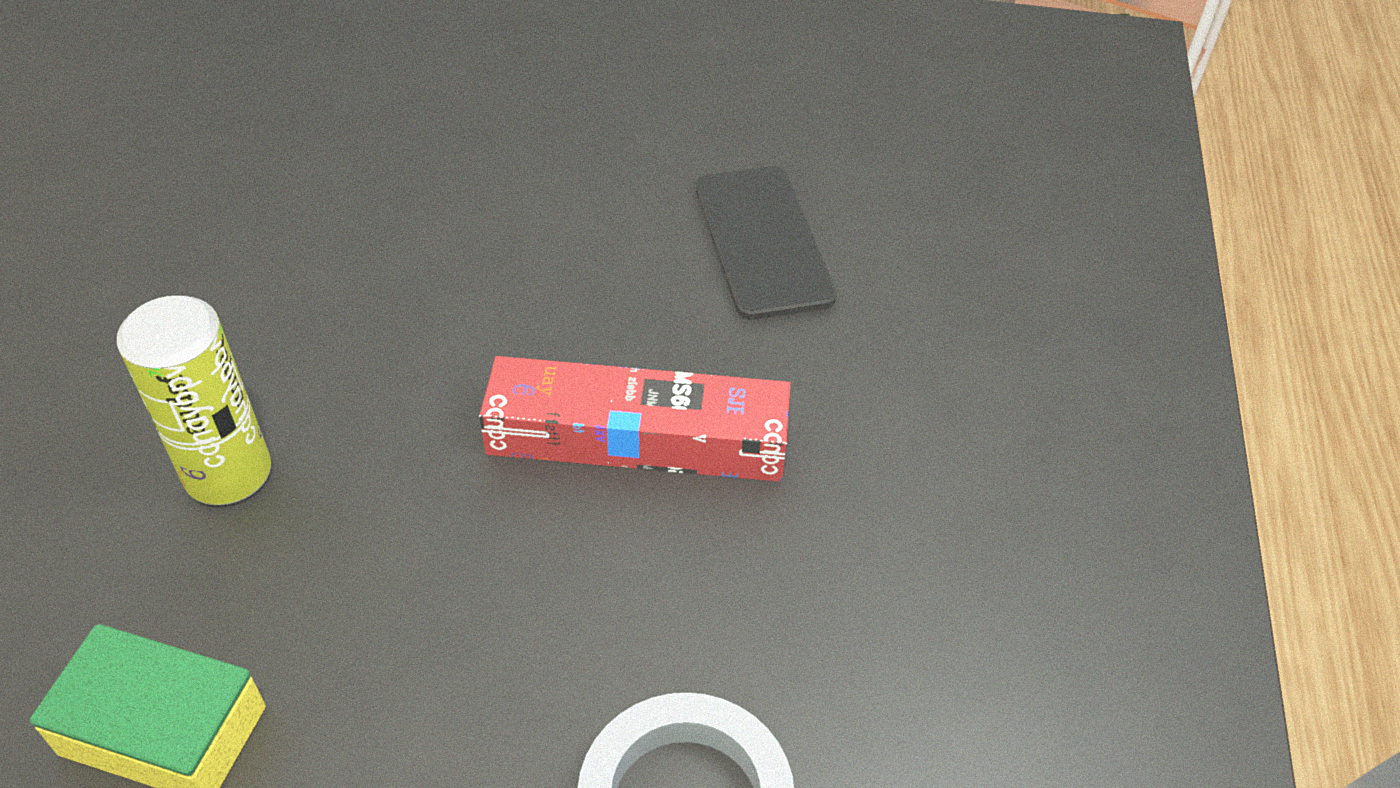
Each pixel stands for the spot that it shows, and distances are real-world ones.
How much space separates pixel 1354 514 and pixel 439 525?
1257 mm

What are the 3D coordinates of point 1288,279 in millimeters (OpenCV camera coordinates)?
(843, -164, 1852)

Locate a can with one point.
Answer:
[195,398]

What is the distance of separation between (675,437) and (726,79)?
410 mm

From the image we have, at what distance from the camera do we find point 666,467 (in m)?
0.81

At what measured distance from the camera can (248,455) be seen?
0.77m

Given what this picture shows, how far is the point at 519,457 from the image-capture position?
2.668 ft

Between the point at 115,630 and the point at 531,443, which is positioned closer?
the point at 115,630

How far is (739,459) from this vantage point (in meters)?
0.79

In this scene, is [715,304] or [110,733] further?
[715,304]

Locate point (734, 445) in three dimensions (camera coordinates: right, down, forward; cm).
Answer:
(2.1, 3.1, 78.3)

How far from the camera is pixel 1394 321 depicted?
1.80m

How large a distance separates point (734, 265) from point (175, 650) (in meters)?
0.45

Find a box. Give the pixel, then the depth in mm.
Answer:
(636,418), 787 mm

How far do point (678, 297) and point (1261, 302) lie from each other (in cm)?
121.8

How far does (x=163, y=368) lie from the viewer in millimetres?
685

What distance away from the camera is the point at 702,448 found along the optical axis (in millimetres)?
788

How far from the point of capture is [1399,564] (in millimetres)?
1541

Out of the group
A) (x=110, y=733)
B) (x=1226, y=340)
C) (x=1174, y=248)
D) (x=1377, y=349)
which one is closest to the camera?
(x=110, y=733)
